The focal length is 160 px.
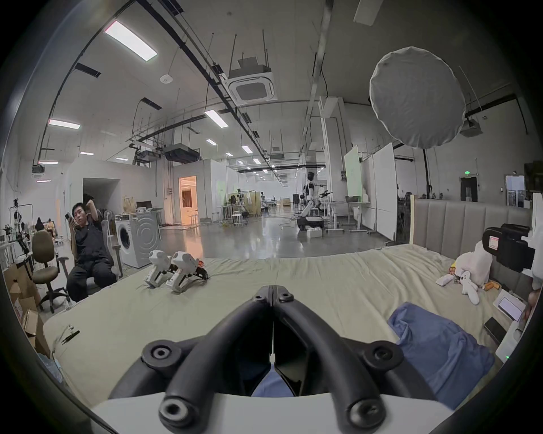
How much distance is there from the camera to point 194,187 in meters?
6.998

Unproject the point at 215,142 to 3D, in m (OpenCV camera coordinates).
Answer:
(-2.762, -3.649, 7.058)

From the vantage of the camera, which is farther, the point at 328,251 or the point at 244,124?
the point at 244,124

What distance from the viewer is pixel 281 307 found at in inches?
3.18

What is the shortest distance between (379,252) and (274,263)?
712mm

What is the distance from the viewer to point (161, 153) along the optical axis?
605.8 cm

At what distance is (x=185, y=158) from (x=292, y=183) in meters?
5.073

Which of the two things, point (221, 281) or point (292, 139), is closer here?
point (221, 281)

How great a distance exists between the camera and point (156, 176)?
20.095 feet

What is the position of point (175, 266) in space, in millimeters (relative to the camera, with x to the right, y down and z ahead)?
(-559, 290, 799)

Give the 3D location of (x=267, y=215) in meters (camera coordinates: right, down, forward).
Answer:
(-0.173, -0.051, 7.244)

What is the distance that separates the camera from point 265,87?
262.6 cm

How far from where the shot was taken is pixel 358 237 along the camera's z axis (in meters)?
3.107

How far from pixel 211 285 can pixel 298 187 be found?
6.960 m

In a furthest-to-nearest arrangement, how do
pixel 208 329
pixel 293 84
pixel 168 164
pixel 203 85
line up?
1. pixel 168 164
2. pixel 293 84
3. pixel 203 85
4. pixel 208 329

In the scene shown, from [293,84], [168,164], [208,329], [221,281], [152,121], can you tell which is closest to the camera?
[208,329]

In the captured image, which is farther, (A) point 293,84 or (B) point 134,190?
(B) point 134,190

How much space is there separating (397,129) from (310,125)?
636.8 cm

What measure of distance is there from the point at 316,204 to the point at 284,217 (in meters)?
2.563

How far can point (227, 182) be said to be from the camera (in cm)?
768.5

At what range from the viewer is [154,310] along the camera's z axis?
1.475 ft

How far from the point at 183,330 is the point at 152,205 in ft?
25.568

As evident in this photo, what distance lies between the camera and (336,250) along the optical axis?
8.226ft
